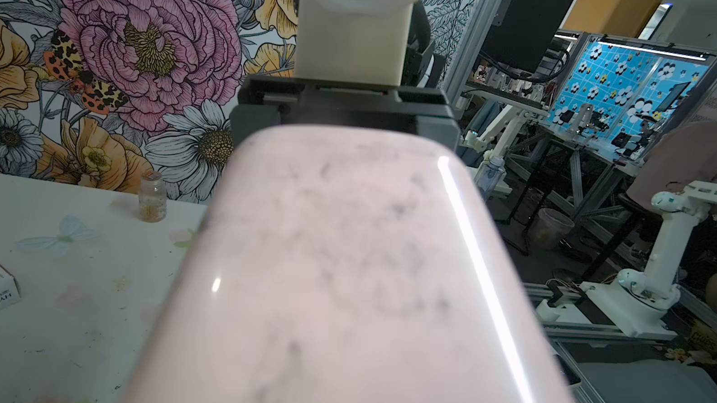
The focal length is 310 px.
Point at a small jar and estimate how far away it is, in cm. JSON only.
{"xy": [151, 197], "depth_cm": 63.3}
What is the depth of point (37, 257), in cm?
52.3
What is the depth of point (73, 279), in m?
0.509
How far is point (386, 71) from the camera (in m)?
0.140
